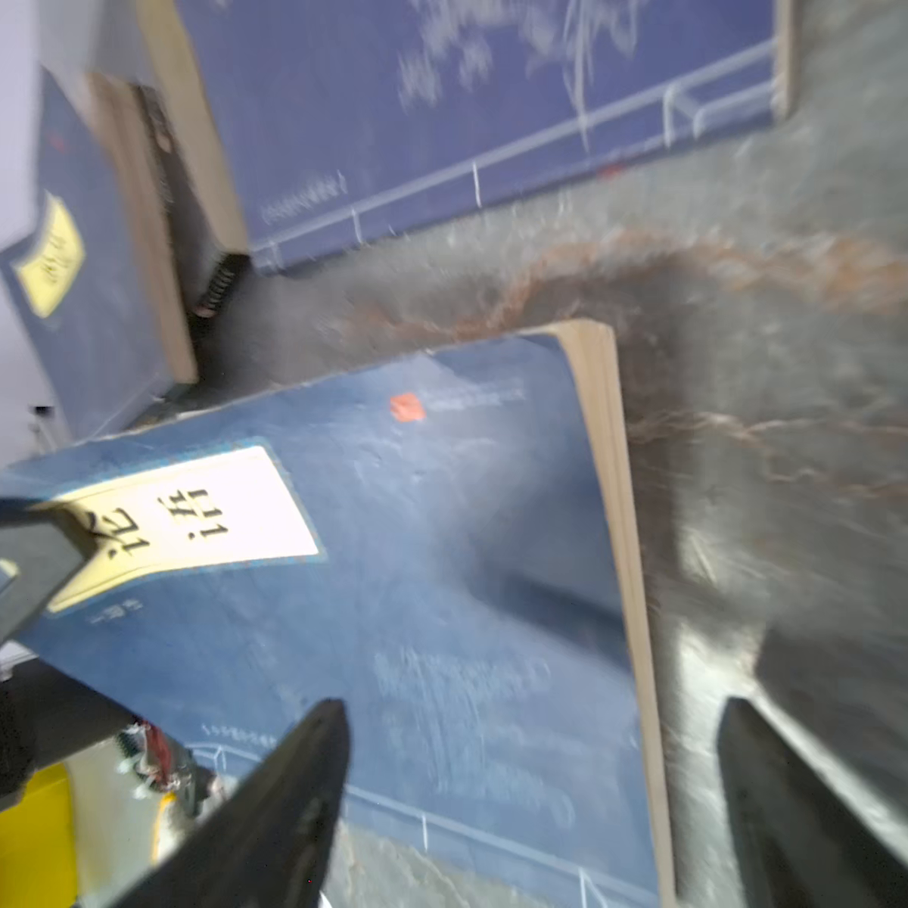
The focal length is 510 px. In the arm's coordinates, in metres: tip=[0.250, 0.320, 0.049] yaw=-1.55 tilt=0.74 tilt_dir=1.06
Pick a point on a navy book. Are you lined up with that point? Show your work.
Navy book: at (369, 537)
Where the gripper would land if lowered straight down: (588, 671)
Error right in the picture ≈ -0.052 m
Error up in the picture ≈ 0.023 m
Picture right, in the arm's axes = (cos(yaw), sin(yaw)) = (cos(-1.55), sin(-1.55)) = (0.021, -1.000)
Picture up, in the arm's axes = (-sin(yaw), cos(yaw)) = (1.000, 0.021)
Move = error right * picture right + error up * picture up = -0.052 * (0.021, -1.000) + 0.023 * (1.000, 0.021) = (0.022, 0.052) m
Target = tip + move = (0.250, 0.320) + (0.022, 0.052) = (0.272, 0.372) m
Distance to move = sqrt(0.022^2 + 0.052^2) = 0.056 m
Lined up (within 0.02 m)? 0.056 >= 0.02, so no
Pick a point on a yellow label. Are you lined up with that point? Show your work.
Yellow label: at (203, 512)
Where the gripper would land if lowered straight down: (588, 671)
Error right in the picture ≈ -0.095 m
Error up in the picture ≈ 0.027 m
Picture right, in the arm's axes = (cos(yaw), sin(yaw)) = (cos(-1.55), sin(-1.55)) = (0.021, -1.000)
Picture up, in the arm's axes = (-sin(yaw), cos(yaw)) = (1.000, 0.021)
Move = error right * picture right + error up * picture up = -0.095 * (0.021, -1.000) + 0.027 * (1.000, 0.021) = (0.025, 0.096) m
Target = tip + move = (0.250, 0.320) + (0.025, 0.096) = (0.275, 0.416) m
Distance to move = sqrt(0.025^2 + 0.096^2) = 0.099 m
Lined up (within 0.02 m)? 0.099 >= 0.02, so no
